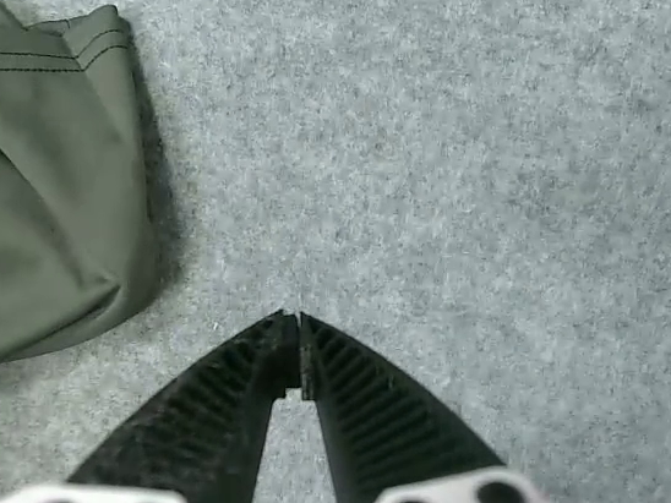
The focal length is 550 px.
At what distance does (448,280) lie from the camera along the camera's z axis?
25.0 centimetres

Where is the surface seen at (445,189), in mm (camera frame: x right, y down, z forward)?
(48, -27, 244)

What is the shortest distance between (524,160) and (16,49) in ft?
0.708

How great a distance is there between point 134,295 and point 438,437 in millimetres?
183

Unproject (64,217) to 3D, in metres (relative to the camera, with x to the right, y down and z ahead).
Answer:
(-0.113, -0.014, 0.231)

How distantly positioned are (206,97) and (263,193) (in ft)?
0.159

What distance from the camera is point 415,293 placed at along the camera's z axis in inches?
9.88

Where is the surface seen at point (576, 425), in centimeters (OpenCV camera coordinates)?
(11.0, 8.0, 26.1)

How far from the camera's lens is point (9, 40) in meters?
0.220

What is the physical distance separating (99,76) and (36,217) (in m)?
0.065

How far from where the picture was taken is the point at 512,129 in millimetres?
239

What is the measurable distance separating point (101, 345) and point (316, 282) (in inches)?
4.08

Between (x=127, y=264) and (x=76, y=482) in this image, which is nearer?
(x=76, y=482)

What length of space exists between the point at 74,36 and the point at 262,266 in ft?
0.411

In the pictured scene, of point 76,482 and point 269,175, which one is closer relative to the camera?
point 76,482

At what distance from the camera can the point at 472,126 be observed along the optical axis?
23.9 cm

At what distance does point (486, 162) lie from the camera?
242 millimetres

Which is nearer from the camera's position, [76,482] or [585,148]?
[76,482]

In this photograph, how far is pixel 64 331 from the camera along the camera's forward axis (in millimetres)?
243

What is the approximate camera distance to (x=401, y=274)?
0.250 m

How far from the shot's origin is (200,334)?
0.838 feet
